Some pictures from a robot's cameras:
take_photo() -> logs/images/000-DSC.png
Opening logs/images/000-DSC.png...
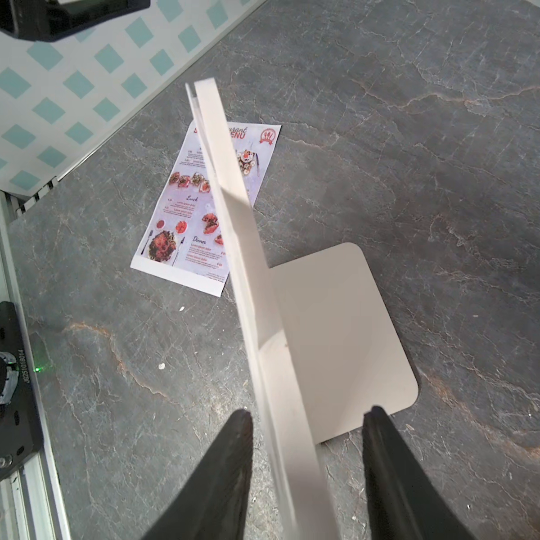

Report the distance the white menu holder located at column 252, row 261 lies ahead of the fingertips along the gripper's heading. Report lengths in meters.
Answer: 0.023 meters.
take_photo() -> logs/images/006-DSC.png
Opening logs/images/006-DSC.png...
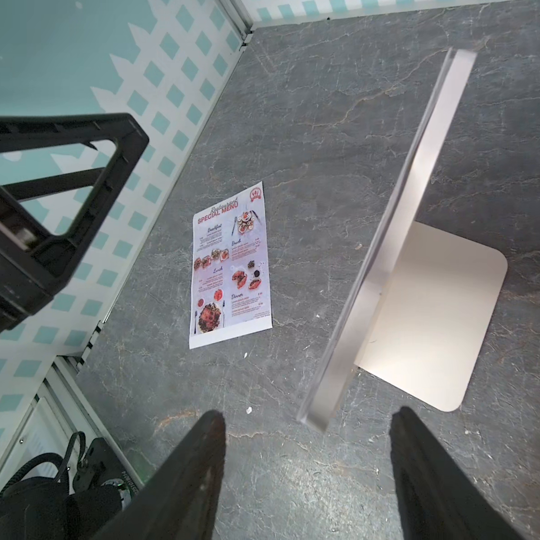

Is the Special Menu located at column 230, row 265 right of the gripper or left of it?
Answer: Left.
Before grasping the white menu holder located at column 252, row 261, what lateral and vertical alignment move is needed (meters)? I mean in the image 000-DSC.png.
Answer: Left by 0.018 meters, then up by 0.045 meters.
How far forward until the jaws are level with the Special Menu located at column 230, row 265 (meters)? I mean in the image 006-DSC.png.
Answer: 0.330 meters.
